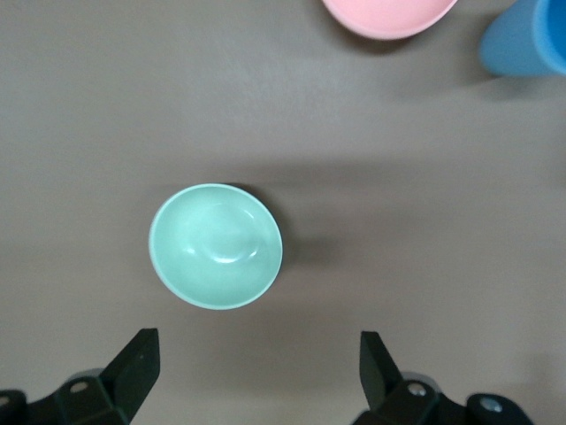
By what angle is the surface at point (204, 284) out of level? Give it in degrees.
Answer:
59°
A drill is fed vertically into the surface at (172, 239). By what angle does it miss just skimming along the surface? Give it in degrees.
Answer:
40°
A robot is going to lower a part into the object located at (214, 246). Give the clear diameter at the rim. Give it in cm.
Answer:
12.4 centimeters
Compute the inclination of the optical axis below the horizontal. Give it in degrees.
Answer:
75°
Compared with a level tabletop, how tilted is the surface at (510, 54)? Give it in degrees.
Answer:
84°
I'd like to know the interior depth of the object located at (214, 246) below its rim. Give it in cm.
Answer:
4.4 centimeters
